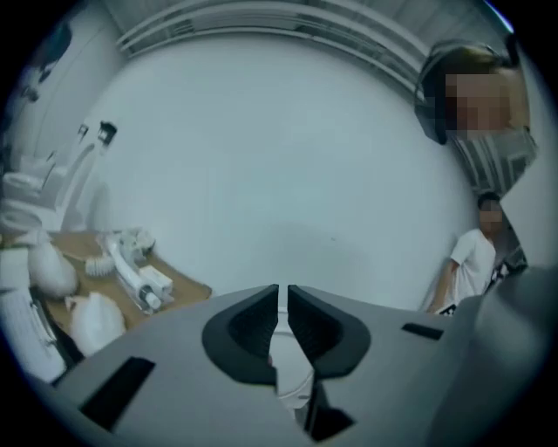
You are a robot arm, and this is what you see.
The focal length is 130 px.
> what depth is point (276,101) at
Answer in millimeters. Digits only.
539
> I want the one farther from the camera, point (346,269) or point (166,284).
point (346,269)
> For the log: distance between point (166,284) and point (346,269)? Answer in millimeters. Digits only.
681
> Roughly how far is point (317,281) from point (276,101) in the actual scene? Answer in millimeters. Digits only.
889
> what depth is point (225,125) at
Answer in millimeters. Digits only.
514
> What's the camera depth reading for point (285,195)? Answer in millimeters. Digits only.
516
